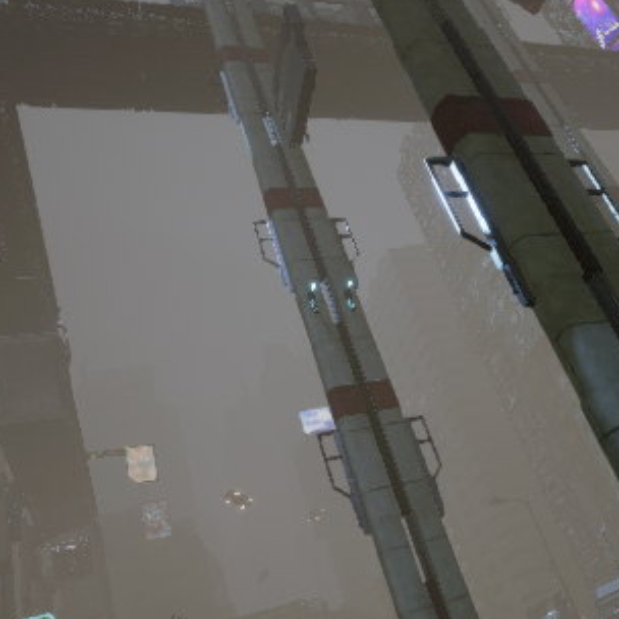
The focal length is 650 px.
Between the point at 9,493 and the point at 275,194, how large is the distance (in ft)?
149

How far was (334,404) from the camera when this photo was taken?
2041cm

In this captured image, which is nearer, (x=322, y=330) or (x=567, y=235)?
(x=567, y=235)

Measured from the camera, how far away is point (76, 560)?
70.9m

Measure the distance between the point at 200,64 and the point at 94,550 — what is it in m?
57.1

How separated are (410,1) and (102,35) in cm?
2321

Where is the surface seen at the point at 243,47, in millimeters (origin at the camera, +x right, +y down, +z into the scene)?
(-2634, -11428, 31196)

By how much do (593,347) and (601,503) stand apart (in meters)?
68.3

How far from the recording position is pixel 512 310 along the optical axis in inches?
3033

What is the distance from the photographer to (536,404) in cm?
7579

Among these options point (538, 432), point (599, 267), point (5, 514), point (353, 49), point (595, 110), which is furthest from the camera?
point (538, 432)

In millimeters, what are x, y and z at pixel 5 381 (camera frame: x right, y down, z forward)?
(-21758, 5673, 50951)

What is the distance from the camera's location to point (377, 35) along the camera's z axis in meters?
37.8

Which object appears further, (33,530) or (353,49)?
(33,530)

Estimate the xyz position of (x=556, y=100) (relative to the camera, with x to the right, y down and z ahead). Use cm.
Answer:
(1338, -1099, 3462)

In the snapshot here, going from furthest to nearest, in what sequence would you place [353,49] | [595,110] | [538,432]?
[538,432] → [595,110] → [353,49]

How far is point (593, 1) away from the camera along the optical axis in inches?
2467

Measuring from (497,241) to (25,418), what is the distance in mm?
48775

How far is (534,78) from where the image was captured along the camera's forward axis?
35262 millimetres

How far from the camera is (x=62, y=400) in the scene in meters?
52.5

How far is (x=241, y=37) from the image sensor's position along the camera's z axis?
3159cm

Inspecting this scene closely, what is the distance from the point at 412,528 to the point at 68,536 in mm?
63659

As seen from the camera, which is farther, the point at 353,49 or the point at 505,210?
the point at 353,49
